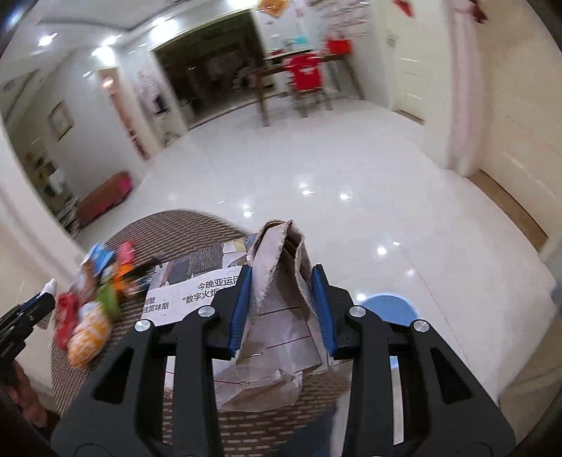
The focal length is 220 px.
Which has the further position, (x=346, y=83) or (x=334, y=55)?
(x=346, y=83)

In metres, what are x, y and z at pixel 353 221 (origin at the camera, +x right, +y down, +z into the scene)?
(0.391, 0.020, 1.148)

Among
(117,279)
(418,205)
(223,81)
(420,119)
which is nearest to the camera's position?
(117,279)

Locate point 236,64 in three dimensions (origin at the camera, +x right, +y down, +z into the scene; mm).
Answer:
(-1029, -3535, 4021)

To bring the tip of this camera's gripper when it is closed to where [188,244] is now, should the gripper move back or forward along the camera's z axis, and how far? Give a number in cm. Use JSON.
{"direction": "forward", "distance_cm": 19.1}

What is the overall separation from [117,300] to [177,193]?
6.434 ft

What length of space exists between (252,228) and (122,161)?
2518mm

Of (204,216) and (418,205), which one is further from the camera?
(418,205)

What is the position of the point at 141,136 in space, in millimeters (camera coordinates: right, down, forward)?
(-2581, -1503, 3193)

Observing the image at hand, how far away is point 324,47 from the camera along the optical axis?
2.313 m

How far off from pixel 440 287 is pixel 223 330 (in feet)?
3.337

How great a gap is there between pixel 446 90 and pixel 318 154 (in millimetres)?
1166

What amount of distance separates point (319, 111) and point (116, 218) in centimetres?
297.6

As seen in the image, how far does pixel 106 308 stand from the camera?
228 mm

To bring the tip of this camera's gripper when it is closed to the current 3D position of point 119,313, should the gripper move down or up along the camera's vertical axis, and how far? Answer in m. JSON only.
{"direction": "down", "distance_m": 0.107}

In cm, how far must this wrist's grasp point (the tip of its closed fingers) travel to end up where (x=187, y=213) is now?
31.0

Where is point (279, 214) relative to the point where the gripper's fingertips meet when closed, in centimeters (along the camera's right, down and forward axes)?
(-1.3, -5.8, 122.6)

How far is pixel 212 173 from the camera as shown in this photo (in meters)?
2.075

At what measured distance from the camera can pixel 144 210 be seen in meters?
2.025

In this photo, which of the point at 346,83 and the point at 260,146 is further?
the point at 346,83

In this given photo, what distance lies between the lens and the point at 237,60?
3950 millimetres

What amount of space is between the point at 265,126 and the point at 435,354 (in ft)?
9.489

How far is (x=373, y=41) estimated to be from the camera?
1.656m

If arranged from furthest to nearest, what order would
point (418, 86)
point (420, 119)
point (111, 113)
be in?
point (111, 113), point (420, 119), point (418, 86)

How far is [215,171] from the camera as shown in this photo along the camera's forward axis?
6.876ft

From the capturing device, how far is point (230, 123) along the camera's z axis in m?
3.293

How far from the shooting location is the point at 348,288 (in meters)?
0.890
